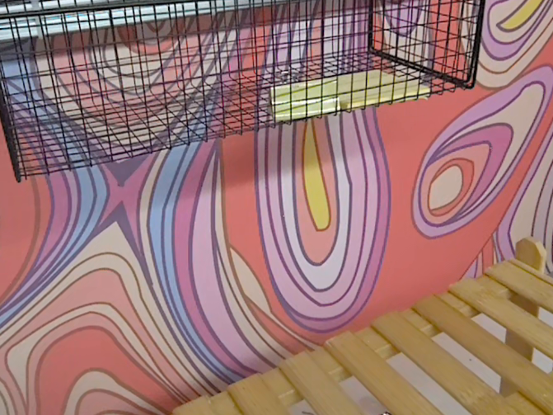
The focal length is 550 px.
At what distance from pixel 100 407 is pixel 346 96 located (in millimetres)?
426

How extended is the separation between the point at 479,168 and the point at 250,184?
34.8 centimetres

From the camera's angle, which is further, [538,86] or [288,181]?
[538,86]

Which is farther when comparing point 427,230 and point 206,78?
point 427,230

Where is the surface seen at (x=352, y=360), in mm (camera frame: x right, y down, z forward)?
(40, 77, 302)

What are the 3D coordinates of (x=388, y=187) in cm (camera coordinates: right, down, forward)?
(14.3, -2.5, 71.5)

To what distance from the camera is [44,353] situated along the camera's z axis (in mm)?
563

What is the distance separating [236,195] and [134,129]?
13.7cm

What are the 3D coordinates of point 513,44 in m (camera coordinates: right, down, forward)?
(0.309, -0.200, 0.729)

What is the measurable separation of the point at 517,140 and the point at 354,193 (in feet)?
0.895

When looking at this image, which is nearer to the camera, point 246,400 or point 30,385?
point 246,400

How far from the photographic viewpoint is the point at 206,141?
22.98 inches

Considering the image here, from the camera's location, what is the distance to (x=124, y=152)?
53.6 centimetres

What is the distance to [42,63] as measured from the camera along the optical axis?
1.581 feet

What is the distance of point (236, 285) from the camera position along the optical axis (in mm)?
652

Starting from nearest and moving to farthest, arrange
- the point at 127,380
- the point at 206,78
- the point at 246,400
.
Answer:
1. the point at 246,400
2. the point at 206,78
3. the point at 127,380

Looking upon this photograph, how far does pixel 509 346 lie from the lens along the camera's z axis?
332 mm

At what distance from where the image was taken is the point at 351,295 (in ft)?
2.422

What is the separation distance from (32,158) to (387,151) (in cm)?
41.4

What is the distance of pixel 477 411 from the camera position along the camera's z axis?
267 millimetres

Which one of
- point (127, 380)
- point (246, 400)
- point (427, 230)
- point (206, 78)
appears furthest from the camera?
point (427, 230)

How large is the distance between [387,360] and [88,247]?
0.350 meters

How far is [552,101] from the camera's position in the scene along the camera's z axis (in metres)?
0.794
